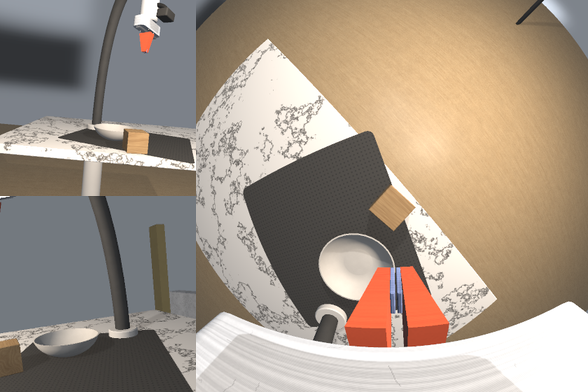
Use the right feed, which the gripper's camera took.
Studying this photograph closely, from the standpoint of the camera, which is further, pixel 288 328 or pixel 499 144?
pixel 499 144

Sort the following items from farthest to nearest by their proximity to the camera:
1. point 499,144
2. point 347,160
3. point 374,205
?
point 499,144 > point 347,160 > point 374,205

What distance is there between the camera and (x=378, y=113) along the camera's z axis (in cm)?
121.6

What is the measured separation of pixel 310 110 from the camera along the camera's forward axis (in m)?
0.380

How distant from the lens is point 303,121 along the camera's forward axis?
15.02 inches

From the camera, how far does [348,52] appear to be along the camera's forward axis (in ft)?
3.781

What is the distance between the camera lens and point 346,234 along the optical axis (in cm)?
36.5

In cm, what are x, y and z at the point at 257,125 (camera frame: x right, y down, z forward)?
(-35.8, -18.7, 37.3)

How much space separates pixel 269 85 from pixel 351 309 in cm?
65.7

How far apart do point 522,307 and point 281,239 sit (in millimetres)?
2368

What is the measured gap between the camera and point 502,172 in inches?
51.22

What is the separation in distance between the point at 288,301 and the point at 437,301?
1.400 feet

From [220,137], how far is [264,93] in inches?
7.91

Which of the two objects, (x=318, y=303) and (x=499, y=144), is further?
(x=499, y=144)

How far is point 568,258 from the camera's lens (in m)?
1.452

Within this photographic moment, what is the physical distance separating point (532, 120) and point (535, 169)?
0.475 meters

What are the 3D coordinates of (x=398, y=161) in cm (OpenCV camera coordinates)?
(4.6, -23.8, 125.4)

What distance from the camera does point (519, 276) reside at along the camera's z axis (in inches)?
55.33

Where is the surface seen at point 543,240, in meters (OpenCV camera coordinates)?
(1.524, 0.449, 1.389)

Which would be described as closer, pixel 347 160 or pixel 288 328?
pixel 347 160

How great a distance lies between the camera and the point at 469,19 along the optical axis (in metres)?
1.155

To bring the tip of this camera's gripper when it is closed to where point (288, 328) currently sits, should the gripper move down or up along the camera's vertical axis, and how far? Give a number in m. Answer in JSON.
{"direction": "down", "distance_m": 0.390}

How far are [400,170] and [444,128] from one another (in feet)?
1.503

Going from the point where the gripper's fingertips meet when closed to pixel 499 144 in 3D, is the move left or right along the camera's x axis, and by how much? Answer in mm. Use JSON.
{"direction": "right", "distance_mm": 876}

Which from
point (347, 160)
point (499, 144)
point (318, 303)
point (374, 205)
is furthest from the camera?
point (499, 144)

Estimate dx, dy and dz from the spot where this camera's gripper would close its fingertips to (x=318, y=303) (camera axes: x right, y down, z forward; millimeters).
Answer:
(-205, 254, 325)

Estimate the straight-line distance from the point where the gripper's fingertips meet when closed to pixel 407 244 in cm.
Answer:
33.0
